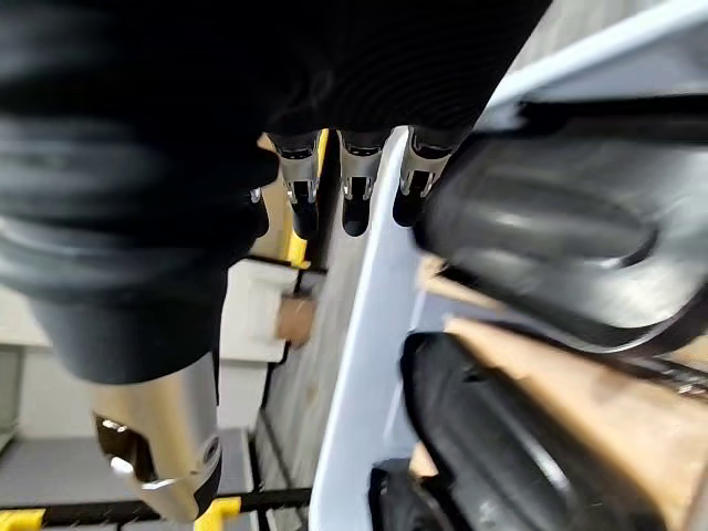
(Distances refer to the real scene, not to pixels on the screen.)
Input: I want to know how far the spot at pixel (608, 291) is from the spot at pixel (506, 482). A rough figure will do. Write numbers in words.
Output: Fifteen centimetres
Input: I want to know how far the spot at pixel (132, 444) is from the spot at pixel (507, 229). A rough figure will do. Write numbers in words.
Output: Twenty-five centimetres
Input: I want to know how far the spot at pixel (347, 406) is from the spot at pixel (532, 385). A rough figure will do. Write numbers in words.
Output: Twenty-three centimetres
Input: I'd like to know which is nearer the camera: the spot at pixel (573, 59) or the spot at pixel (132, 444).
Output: The spot at pixel (132, 444)
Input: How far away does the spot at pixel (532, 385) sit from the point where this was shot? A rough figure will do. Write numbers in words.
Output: Twenty-six centimetres
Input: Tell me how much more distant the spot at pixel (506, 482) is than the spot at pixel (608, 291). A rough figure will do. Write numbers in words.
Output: Seven centimetres
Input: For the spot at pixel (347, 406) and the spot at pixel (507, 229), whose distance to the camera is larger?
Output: The spot at pixel (347, 406)
